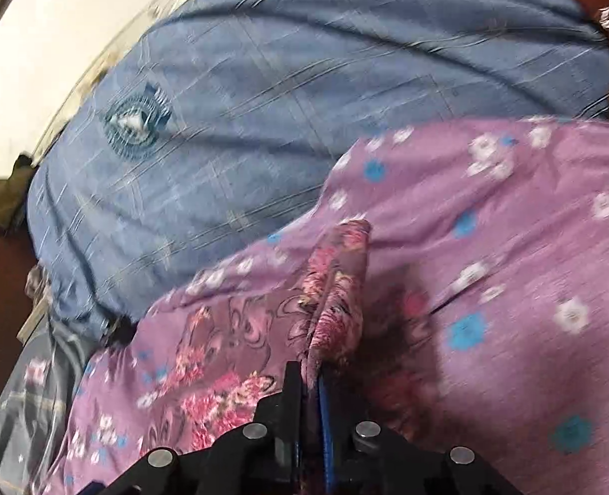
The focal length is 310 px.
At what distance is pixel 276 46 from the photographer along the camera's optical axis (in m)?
0.328

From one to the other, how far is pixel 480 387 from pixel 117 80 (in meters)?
0.624

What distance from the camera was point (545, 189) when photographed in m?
0.208

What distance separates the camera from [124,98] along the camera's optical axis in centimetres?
40.3

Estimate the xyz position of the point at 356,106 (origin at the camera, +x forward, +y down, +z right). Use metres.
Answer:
(0.330, -0.168, 0.060)

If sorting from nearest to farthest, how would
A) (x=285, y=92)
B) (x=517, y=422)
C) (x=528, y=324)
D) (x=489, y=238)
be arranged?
(x=517, y=422), (x=528, y=324), (x=489, y=238), (x=285, y=92)

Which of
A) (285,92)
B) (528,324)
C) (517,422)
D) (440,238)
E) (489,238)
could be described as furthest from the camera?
(285,92)

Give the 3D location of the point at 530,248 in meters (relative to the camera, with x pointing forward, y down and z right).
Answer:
(0.179, -0.005, 0.164)

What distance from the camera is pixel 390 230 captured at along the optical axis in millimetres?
265

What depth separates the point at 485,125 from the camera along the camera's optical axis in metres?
0.247

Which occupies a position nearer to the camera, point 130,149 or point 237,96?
point 237,96

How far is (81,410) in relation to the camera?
0.362m

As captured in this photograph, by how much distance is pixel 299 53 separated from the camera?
325 millimetres

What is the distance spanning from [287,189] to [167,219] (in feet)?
0.659

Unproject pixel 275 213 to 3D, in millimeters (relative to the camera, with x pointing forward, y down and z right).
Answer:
(396, -45, -37)

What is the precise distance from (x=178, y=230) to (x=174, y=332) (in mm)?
153

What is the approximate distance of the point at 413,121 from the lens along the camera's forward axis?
31.3 centimetres

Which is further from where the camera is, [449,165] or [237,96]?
[237,96]

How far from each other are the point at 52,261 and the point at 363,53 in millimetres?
747

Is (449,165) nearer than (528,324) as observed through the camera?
No

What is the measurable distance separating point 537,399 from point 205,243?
0.429 m

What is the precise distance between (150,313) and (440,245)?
1.589 ft

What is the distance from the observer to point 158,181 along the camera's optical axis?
433 millimetres
